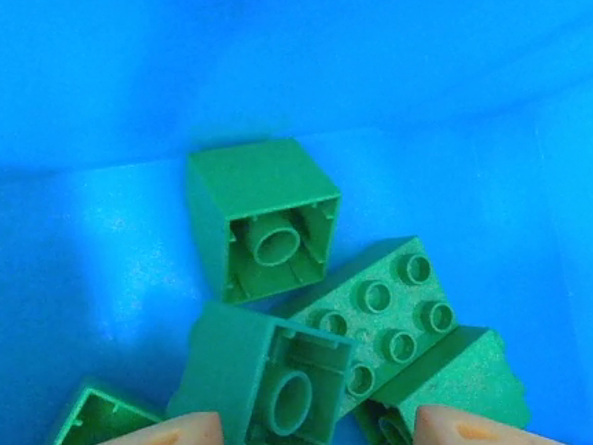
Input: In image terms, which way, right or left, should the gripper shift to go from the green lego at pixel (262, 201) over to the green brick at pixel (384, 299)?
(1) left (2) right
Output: 2
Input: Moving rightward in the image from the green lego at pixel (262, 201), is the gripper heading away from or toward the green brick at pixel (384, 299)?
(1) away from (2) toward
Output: 2
